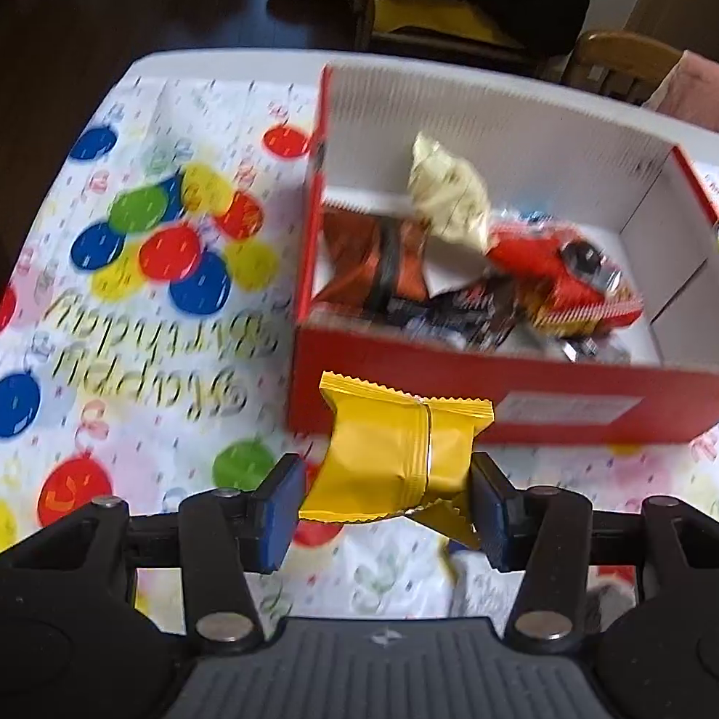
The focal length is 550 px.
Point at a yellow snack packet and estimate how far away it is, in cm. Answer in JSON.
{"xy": [400, 450], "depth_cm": 14.7}
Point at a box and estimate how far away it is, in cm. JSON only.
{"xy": [703, 342], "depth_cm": 33.3}
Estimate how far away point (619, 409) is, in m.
0.276
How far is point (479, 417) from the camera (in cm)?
16.0
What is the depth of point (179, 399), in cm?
29.1
